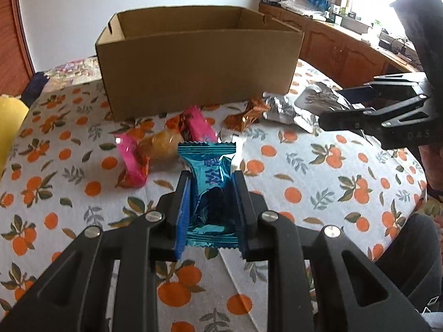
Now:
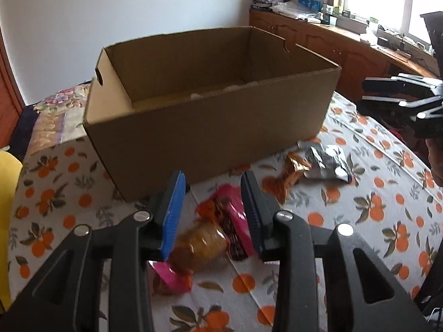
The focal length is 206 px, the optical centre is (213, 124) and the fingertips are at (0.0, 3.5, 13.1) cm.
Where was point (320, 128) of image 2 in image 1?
[289, 89]
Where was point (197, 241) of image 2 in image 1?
[159, 137]
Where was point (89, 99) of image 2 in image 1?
[100, 37]
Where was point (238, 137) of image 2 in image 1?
[206, 74]
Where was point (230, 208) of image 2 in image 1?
[190, 120]
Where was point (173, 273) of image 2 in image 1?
[135, 163]
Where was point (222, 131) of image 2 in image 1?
[193, 65]
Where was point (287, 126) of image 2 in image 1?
[253, 76]
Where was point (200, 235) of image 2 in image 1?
[162, 133]
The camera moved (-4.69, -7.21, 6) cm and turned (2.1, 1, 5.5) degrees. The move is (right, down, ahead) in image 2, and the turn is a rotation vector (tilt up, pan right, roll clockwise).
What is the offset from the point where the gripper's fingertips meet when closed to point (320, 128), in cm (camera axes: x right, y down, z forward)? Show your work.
In image 1: (289, 89)
Lens distortion: too large to triangulate
Depth by eye: about 29.7 cm
Right of the camera: about 17.0 cm
Down from the camera: about 0.6 cm
From the fingertips = (right, down, depth) - fingertips = (17.0, 0.6, 29.7) - (0.0, 3.5, 13.1) = (17.0, -2.9, 16.6) cm
If I closed now, would that point be between the fingertips? no
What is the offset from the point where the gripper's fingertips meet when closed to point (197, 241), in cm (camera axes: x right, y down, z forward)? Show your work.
In image 1: (159, 137)
Lens distortion: too large to triangulate
Depth by eye: about 15.3 cm
Right of the camera: about -1.3 cm
Down from the camera: about 9.8 cm
From the fingertips = (right, down, depth) - fingertips = (-1.3, 9.8, 15.3) - (0.0, 3.5, 13.1) = (-1.3, 6.3, 2.2) cm
If I closed now, would that point be between the fingertips? no
